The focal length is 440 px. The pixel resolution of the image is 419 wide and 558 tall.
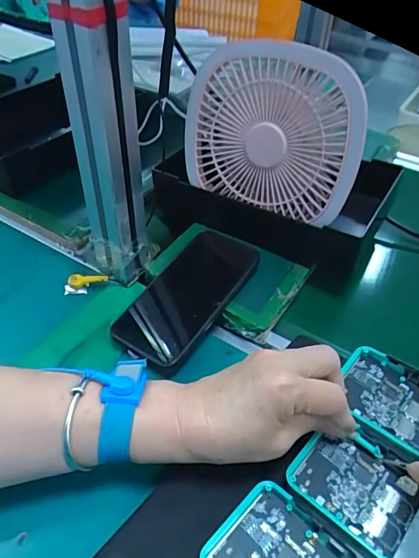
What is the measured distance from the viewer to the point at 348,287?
48.6cm

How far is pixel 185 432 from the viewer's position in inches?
11.55

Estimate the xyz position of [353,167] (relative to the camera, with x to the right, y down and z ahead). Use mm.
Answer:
(138, -107, 423)

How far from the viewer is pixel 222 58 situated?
43.6cm

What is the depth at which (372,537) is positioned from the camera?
0.293m

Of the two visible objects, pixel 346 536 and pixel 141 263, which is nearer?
pixel 346 536

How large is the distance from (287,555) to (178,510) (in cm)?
7.8

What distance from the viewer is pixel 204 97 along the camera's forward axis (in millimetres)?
457

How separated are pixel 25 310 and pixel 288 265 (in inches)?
10.89

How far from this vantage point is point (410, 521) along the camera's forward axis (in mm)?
301

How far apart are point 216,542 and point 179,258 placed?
10.66 inches

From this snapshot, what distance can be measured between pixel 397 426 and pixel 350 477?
61mm

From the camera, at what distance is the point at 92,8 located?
29.3 centimetres

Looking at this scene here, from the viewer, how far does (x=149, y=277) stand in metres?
0.475

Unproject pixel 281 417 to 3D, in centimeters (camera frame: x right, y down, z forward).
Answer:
(4.7, 9.0, 28.7)

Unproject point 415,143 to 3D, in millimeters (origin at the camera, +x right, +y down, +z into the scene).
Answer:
(666, -439, 1425)

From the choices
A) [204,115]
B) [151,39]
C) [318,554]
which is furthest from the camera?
[151,39]

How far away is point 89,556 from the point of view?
0.969 ft

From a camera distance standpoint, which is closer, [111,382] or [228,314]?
[111,382]

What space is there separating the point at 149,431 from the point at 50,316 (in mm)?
198

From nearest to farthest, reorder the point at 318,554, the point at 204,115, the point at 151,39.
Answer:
the point at 318,554 < the point at 204,115 < the point at 151,39

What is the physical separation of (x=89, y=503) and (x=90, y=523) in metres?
0.015

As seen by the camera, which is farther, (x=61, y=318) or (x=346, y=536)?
(x=61, y=318)
